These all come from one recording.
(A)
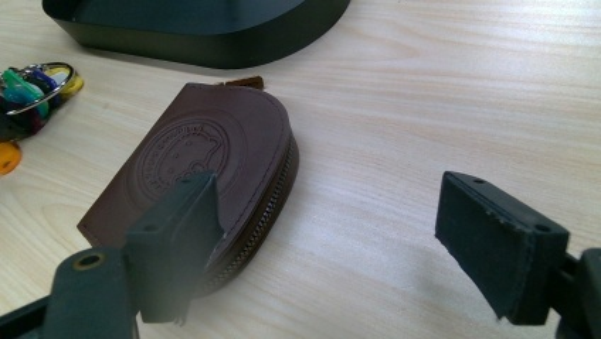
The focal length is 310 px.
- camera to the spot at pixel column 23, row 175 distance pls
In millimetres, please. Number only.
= 215
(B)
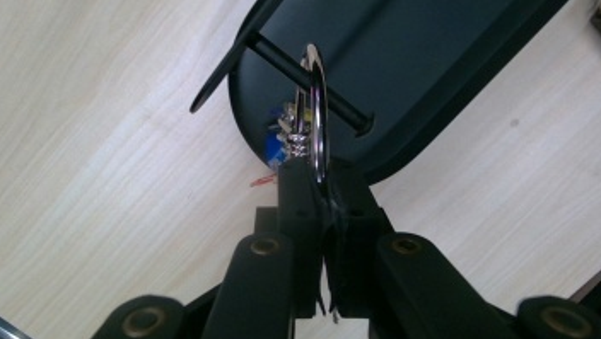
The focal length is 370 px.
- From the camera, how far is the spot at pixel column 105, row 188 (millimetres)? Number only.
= 282
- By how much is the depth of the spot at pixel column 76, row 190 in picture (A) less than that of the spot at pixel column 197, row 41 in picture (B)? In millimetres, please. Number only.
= 69
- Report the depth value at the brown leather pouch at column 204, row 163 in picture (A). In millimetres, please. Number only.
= 149
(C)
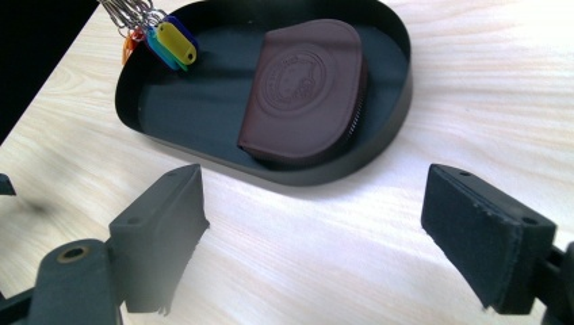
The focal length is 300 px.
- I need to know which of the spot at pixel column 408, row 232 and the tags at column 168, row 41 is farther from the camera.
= tags at column 168, row 41
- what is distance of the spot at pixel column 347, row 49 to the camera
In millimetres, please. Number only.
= 201
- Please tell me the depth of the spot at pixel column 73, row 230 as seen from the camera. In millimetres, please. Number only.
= 296
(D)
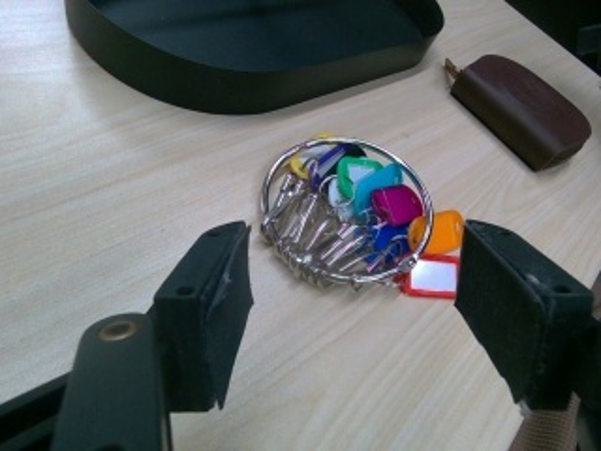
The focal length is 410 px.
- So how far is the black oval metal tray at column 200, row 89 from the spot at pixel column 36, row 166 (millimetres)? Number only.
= 82
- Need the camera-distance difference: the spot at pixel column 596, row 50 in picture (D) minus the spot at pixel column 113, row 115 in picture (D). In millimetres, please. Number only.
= 168
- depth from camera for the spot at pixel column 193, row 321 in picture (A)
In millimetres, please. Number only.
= 140
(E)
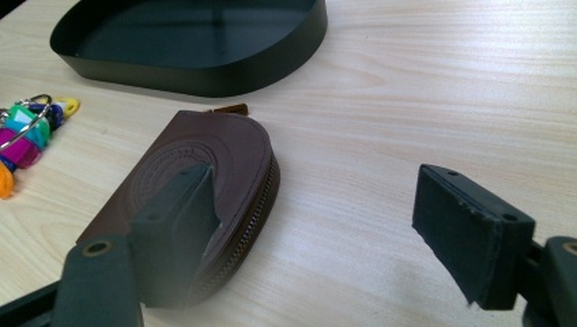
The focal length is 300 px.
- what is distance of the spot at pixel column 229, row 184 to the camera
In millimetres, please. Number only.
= 153
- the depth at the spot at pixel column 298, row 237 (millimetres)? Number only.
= 156
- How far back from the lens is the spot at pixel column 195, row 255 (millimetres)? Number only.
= 84
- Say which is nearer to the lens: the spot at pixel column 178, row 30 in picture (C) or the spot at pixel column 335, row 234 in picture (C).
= spot at pixel column 335, row 234 in picture (C)
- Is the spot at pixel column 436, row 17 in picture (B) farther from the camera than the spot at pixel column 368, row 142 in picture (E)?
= Yep.
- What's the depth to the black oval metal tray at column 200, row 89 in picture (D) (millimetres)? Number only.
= 208
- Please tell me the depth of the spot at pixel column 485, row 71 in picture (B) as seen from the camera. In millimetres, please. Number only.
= 282
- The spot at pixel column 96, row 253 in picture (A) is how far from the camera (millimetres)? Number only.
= 63
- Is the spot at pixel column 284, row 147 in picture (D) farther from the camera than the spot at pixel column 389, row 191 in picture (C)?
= Yep.
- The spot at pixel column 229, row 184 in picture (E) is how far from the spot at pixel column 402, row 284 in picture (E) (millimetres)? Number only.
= 94
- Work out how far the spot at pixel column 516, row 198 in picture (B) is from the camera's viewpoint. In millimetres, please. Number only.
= 310
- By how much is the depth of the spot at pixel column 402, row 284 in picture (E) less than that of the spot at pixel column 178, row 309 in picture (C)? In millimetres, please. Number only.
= 81
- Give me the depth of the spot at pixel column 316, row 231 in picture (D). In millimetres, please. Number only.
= 190
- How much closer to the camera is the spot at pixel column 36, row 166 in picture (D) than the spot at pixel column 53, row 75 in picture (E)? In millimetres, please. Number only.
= 147
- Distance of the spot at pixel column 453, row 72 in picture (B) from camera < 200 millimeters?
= Nope.
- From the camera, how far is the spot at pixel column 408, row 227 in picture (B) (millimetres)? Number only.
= 309
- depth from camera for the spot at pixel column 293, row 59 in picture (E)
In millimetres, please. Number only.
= 219
